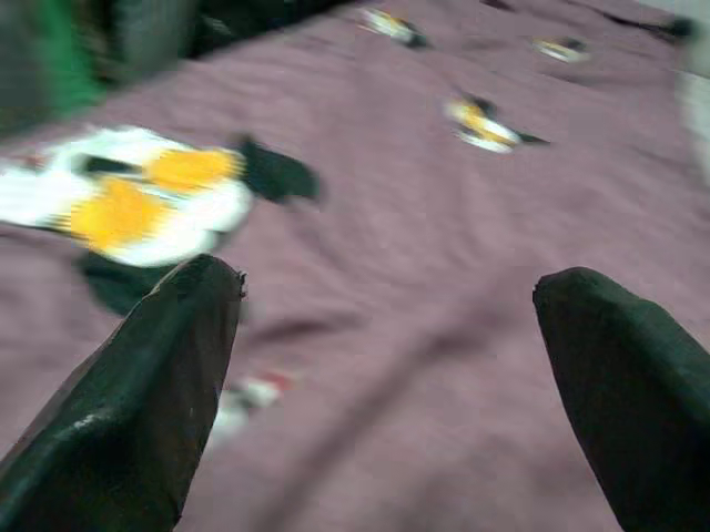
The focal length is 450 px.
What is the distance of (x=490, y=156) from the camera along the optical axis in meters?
0.484

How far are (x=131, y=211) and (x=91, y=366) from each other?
11.04 inches

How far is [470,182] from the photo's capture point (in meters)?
0.432

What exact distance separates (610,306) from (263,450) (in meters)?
0.119

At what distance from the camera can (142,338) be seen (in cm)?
6.6

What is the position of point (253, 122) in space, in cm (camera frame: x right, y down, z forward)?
(-9.6, -13.6, 44.3)

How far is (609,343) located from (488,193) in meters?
0.369

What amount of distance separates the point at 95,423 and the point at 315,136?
41.6 centimetres

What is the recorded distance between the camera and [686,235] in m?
0.430

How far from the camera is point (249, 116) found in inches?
17.66

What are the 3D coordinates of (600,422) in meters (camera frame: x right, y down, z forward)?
(0.042, 0.027, 0.077)

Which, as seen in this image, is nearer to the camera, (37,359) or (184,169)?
(37,359)

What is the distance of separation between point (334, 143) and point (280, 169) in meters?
0.084

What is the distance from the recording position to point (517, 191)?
0.441 metres

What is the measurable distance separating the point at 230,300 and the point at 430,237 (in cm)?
27.6

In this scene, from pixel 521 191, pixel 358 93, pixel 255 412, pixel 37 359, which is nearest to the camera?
pixel 255 412

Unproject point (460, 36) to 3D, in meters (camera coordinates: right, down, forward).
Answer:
(0.195, -0.406, 0.815)

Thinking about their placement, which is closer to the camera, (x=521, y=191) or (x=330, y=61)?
(x=521, y=191)

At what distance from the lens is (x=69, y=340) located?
0.664 ft

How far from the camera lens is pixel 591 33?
3.153 ft

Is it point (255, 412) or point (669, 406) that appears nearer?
point (669, 406)

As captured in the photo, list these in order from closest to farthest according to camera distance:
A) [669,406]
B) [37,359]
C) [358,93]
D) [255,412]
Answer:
1. [669,406]
2. [255,412]
3. [37,359]
4. [358,93]

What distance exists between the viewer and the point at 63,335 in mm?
204
